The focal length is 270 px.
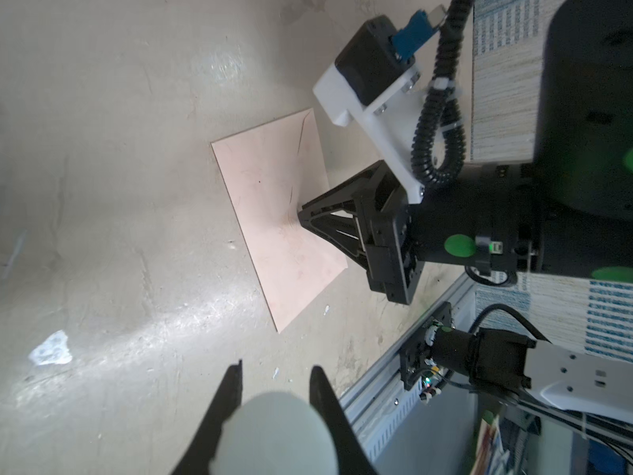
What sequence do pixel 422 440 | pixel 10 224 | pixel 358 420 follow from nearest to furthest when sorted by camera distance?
pixel 10 224 < pixel 358 420 < pixel 422 440

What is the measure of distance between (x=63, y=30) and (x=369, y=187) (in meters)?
0.188

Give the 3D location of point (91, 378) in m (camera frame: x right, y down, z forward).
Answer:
(-0.127, 0.075, 0.134)

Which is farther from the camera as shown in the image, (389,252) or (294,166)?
(294,166)

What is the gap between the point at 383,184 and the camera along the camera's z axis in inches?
7.44

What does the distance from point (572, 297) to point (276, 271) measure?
692mm

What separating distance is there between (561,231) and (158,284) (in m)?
0.218

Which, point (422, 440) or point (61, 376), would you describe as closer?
point (61, 376)

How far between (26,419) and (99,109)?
154mm

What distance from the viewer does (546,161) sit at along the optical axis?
0.122 meters

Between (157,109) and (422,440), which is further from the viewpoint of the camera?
(422,440)

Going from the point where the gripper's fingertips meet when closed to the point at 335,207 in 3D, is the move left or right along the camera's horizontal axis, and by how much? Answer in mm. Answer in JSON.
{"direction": "right", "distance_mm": 28}

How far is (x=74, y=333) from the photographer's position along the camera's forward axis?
4.98 inches

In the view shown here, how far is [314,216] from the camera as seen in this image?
23.5 centimetres

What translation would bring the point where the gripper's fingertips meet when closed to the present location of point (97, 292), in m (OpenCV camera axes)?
(-0.107, -0.019, 0.039)

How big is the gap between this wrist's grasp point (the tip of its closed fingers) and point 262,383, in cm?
15.8

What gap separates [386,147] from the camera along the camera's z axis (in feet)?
0.527

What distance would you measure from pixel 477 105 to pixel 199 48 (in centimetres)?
68.6

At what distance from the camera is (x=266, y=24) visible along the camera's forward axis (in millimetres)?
204

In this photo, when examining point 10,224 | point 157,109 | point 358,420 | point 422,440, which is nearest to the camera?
point 10,224

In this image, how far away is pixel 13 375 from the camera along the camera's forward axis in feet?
0.359

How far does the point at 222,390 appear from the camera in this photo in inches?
3.06

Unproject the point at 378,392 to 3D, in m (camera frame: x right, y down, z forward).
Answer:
(0.081, 0.200, 0.391)

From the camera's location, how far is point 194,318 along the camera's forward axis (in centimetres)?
17.8

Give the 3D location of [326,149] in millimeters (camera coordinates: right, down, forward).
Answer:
(8, -83, 270)

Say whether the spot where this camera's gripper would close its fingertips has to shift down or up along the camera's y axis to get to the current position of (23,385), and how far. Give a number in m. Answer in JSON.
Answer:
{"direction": "down", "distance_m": 0.021}

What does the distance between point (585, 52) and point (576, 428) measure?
0.494m
